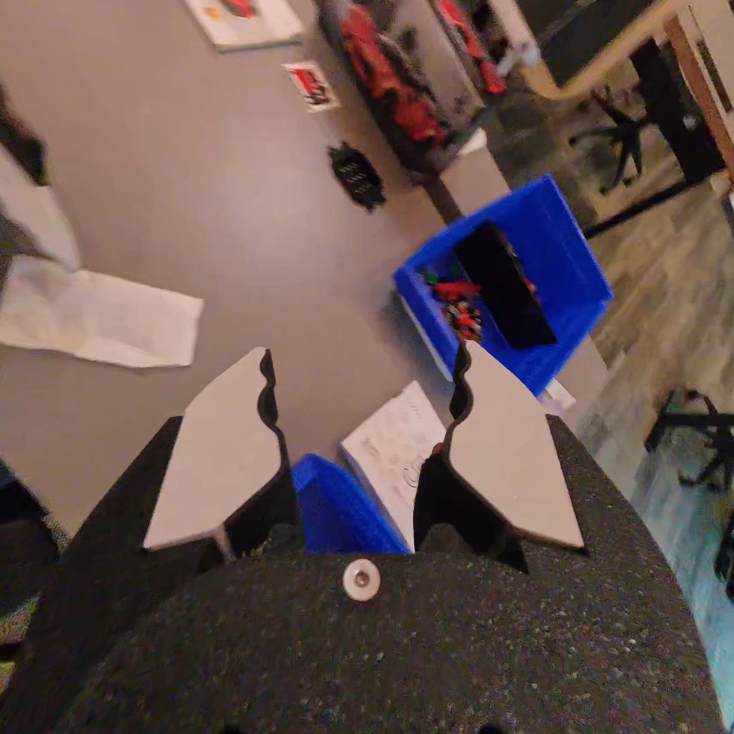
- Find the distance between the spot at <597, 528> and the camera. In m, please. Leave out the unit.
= 0.060
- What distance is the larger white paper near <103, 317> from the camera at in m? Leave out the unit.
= 0.280
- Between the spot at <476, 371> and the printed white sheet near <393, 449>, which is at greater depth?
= printed white sheet near <393, 449>
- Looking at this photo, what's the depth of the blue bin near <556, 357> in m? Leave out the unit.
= 0.401
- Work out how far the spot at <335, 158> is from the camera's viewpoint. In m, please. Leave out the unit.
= 0.405
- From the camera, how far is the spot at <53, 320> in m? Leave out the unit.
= 0.265
